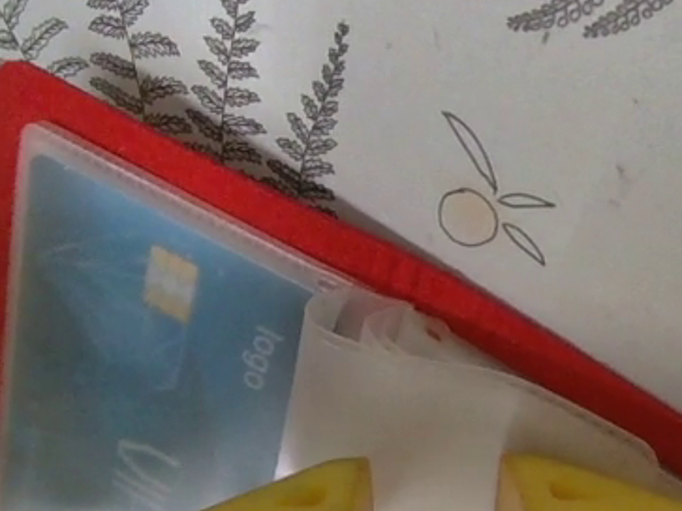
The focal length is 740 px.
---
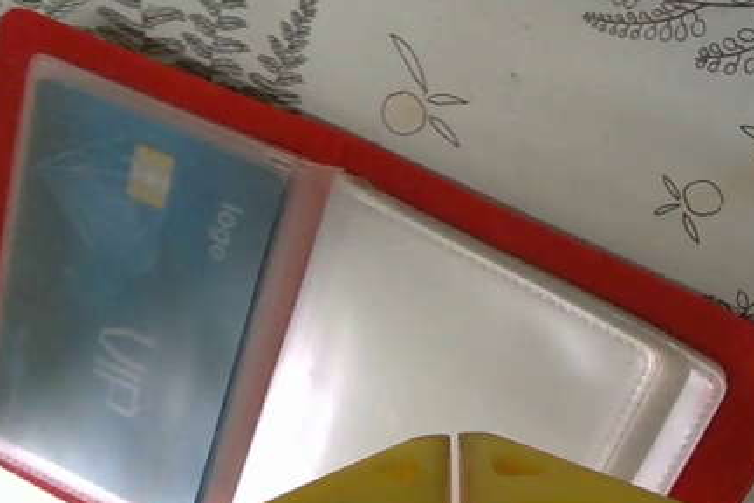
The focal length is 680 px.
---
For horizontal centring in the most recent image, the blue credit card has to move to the right.
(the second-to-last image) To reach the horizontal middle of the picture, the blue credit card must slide right.
